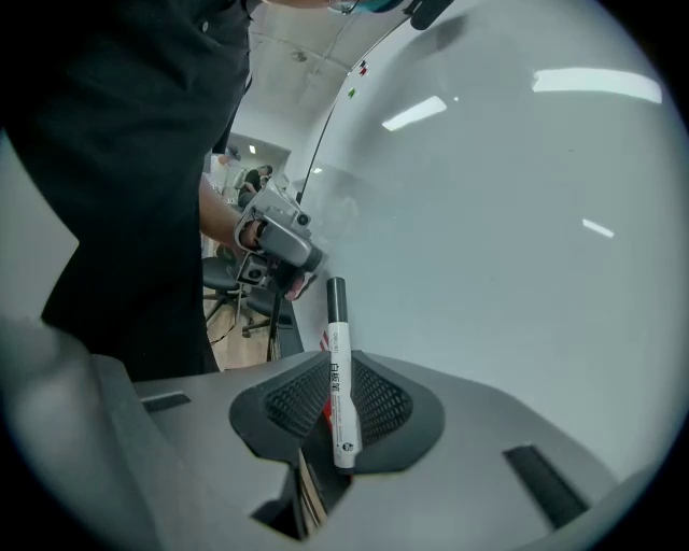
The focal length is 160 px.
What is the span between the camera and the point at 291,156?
9.062ft

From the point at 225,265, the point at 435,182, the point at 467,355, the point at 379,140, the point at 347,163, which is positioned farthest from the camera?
the point at 225,265

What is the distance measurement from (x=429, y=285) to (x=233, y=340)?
57.37 inches

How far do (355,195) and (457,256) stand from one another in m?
0.185

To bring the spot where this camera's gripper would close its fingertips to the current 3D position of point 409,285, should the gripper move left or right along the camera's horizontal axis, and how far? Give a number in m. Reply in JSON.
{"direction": "right", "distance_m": 0.068}

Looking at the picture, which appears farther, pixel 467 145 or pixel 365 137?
pixel 365 137

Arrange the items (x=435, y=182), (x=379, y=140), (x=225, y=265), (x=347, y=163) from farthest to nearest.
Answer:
(x=225, y=265) > (x=347, y=163) > (x=379, y=140) > (x=435, y=182)

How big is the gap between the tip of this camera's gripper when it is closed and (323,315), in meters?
0.171

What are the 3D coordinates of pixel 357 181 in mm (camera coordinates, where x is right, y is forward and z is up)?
(20, 241, 148)

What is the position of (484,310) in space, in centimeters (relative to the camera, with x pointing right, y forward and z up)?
(9.4, 8.9, -2.5)

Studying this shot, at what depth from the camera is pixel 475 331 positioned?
0.304 feet

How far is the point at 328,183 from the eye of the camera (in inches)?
13.86

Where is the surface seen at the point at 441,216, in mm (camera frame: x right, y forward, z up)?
(82, 124, 49)

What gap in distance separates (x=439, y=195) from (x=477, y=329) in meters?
0.115

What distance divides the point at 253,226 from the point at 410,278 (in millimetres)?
206

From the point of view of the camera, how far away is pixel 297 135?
255.5 cm

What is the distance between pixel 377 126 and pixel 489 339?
1.017ft

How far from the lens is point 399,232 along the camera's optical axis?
6.50 inches

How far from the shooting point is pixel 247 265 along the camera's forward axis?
20.1cm

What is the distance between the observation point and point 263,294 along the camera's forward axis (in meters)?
1.078

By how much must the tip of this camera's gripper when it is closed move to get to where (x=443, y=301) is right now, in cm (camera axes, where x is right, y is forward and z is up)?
(8.5, 1.2, 3.1)

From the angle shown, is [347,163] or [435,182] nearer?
[435,182]

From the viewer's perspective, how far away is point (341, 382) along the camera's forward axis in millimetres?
104

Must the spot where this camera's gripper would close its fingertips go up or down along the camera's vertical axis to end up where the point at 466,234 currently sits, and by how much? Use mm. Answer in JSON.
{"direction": "up", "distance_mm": 83}

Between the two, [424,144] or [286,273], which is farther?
[286,273]

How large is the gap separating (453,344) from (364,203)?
0.200 m

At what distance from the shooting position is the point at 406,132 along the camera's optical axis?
157 mm
